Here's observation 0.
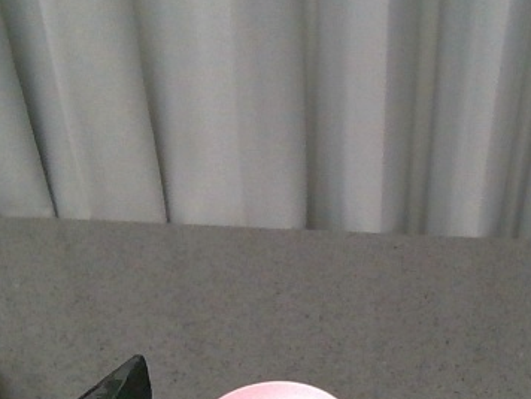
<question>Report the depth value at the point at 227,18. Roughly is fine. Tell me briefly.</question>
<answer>Somewhere near 25 inches.</answer>
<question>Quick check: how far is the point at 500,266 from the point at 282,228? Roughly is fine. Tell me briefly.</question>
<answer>Around 11 inches, point to point.</answer>
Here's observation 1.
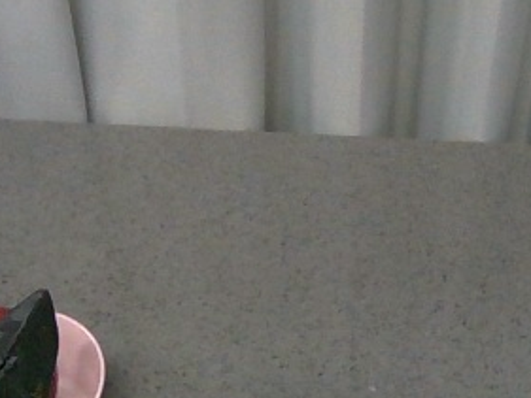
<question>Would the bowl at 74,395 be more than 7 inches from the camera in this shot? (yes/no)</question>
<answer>Yes</answer>
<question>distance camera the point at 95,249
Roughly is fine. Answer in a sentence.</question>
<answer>Its depth is about 23 inches.</answer>
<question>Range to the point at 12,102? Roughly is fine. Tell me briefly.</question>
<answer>Roughly 29 inches.</answer>
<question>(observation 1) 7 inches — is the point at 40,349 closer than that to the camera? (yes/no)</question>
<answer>Yes</answer>
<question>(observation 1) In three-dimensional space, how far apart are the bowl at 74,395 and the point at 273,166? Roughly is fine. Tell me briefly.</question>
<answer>~12 inches</answer>
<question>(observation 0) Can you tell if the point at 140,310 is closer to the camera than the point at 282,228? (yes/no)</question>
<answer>Yes</answer>
